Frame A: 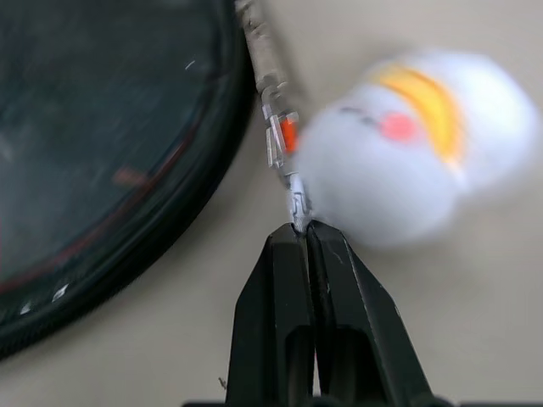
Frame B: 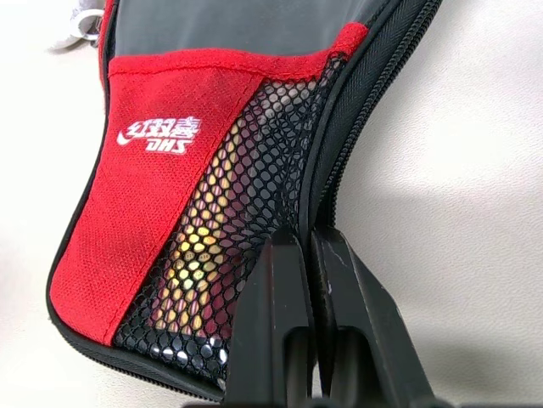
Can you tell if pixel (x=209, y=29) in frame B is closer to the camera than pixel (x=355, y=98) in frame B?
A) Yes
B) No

B) No

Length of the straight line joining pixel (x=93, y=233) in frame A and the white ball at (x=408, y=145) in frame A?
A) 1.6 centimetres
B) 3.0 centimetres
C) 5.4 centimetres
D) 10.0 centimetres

D) 10.0 centimetres

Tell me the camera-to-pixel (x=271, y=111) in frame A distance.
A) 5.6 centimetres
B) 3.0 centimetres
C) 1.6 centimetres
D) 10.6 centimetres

D) 10.6 centimetres

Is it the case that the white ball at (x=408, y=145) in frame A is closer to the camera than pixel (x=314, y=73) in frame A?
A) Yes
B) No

A) Yes

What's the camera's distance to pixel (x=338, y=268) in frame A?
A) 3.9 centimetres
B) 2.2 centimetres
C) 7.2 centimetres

C) 7.2 centimetres

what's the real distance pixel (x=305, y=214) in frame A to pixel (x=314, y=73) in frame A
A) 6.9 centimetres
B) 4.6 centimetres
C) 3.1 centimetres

A) 6.9 centimetres

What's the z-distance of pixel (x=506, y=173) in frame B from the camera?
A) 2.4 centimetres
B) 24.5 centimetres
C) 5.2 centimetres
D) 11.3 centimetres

D) 11.3 centimetres

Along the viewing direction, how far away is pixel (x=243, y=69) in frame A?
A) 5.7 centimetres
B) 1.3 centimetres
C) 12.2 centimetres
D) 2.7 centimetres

C) 12.2 centimetres

